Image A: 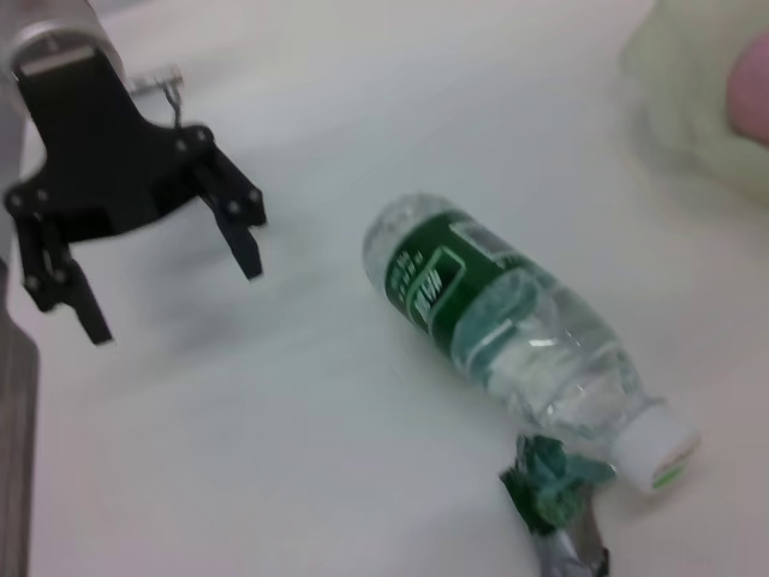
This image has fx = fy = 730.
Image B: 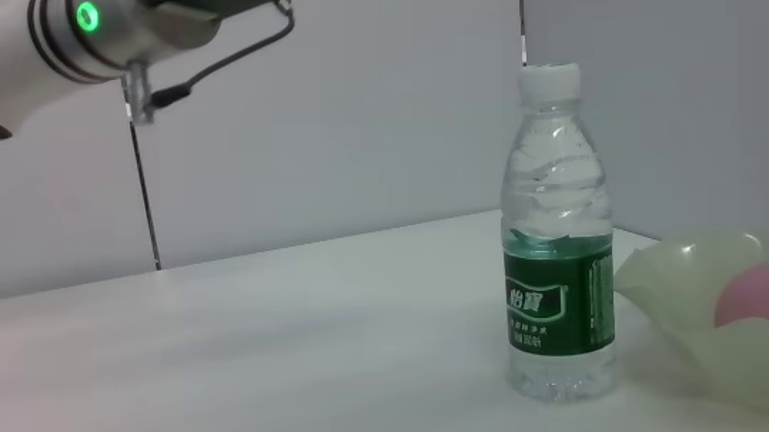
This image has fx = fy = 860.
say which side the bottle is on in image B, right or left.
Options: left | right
right
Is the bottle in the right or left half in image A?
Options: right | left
right
